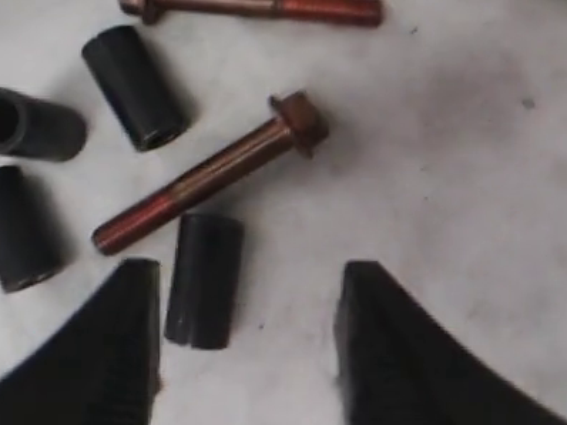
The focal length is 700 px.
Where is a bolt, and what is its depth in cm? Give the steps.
Location: (212, 166)
Opposite edges: (113, 218), (318, 110)
Apparent span = √((318 - 113)² + (218 - 110)²) = 232 px
Physical span ≈ 6.6 cm
Distance from the camera = focal length · physical span / apparent span = 700 · 6.6 / 232 = 19.9 cm
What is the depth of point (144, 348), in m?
0.10
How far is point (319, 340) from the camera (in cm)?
19.4
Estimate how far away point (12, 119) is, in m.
0.20
